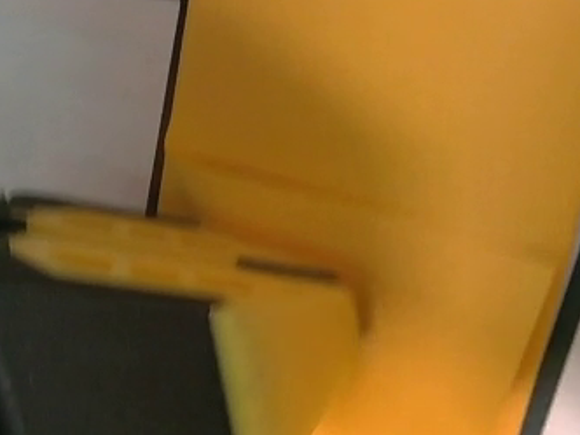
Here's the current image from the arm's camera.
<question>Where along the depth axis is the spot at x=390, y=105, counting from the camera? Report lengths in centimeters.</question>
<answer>13.6 cm</answer>
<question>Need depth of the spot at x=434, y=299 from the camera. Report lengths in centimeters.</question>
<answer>13.1 cm</answer>
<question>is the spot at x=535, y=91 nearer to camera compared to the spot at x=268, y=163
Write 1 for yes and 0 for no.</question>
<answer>1</answer>
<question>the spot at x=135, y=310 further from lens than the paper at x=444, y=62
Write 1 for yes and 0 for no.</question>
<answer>0</answer>
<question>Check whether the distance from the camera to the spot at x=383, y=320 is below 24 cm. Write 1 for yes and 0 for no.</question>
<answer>1</answer>
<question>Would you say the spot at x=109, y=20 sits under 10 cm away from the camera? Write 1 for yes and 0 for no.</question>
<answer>0</answer>
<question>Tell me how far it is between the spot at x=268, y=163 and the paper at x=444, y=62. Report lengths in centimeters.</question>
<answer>4.3 cm</answer>
